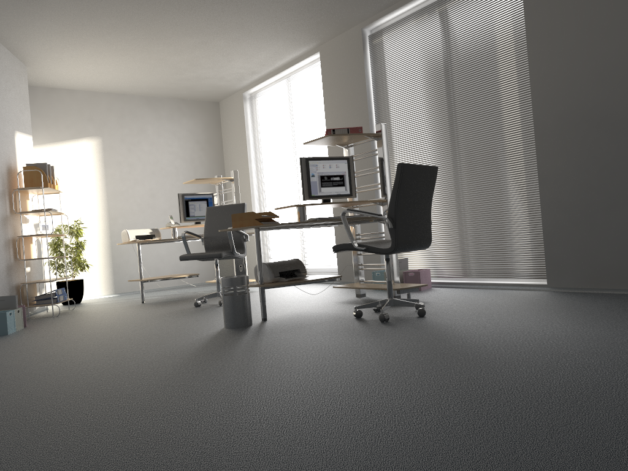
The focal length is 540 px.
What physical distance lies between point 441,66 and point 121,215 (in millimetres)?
5087

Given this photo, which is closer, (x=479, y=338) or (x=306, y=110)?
(x=479, y=338)

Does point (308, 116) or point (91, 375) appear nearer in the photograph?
point (91, 375)

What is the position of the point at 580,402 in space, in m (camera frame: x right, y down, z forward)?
(0.87, 0.54, 1.77)

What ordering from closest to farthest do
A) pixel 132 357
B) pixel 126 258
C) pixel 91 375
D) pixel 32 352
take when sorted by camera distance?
pixel 91 375
pixel 132 357
pixel 32 352
pixel 126 258

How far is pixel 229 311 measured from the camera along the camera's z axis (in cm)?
393

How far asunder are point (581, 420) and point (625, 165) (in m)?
3.00

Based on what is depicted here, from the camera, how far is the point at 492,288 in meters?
4.96

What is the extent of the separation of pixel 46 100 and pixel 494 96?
19.6 ft

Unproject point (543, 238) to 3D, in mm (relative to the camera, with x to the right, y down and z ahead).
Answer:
(1922, 23, 4552)

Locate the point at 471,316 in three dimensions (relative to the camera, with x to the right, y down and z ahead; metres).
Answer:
(1.05, 0.54, 3.61)

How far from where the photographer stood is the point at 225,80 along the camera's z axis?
7.92m

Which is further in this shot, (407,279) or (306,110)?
(306,110)

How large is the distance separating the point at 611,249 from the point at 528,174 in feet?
3.10

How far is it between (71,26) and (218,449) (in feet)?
17.6

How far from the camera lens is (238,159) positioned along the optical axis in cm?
869

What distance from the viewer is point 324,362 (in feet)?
8.63

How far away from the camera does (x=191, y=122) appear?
28.8ft

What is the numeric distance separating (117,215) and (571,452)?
7556 millimetres

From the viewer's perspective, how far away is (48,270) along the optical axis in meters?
7.43

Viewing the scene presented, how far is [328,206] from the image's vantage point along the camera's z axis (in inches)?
191

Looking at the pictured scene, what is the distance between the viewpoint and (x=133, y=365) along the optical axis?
2928 mm

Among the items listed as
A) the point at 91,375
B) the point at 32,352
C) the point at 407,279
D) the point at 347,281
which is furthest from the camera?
the point at 347,281
